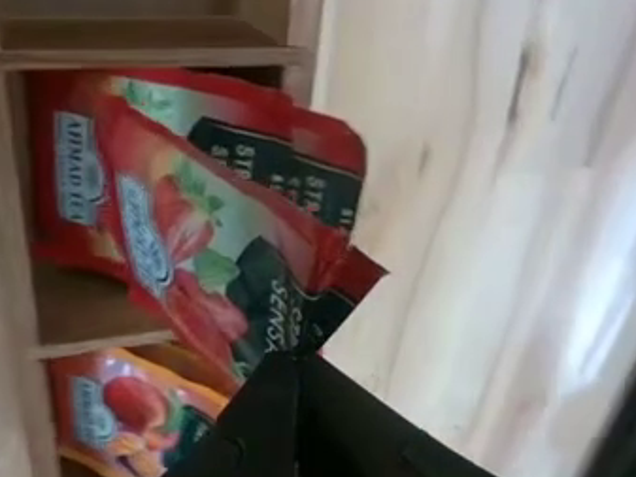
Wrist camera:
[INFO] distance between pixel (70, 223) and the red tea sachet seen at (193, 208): 6.1 cm
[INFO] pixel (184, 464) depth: 6.4 cm
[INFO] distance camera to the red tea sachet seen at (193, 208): 12.8 cm
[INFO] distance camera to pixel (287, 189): 14.7 cm
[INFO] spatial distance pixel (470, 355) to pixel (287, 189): 19.6 cm
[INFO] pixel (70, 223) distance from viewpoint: 16.9 cm
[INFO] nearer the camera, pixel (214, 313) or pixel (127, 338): pixel (214, 313)
